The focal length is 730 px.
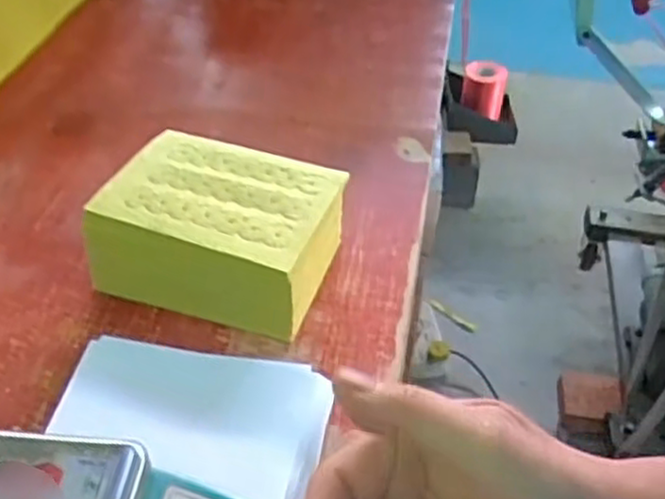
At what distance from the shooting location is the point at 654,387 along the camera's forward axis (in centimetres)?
131.0

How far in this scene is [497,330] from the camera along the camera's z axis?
1.72 meters

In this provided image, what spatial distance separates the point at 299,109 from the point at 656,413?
0.75 meters

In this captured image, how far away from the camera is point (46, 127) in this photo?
708mm

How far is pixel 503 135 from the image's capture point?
2.06 metres

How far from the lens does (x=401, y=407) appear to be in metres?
0.27

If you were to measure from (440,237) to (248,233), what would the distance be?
142.4 cm

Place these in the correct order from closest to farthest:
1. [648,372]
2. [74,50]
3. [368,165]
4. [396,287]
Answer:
[396,287] < [368,165] < [74,50] < [648,372]

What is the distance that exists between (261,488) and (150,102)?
464 mm

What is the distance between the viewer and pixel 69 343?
0.52 m

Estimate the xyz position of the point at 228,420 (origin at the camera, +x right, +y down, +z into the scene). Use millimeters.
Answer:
(-62, 103, 444)

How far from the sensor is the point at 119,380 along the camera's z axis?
0.46m

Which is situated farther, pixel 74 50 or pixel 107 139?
pixel 74 50

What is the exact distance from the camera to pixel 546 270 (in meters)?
1.87

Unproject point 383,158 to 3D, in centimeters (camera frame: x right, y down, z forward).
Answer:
(4.8, -8.7, 69.3)

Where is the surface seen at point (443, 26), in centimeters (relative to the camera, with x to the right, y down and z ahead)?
(13.7, -27.4, 89.8)

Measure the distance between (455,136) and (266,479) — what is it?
1.59 metres

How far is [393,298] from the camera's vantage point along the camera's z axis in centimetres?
55.4

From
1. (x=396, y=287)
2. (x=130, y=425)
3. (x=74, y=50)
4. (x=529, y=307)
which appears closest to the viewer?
(x=130, y=425)

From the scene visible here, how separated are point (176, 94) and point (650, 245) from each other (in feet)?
4.20

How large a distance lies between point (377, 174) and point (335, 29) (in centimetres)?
24.9

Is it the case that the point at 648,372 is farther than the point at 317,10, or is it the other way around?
the point at 648,372
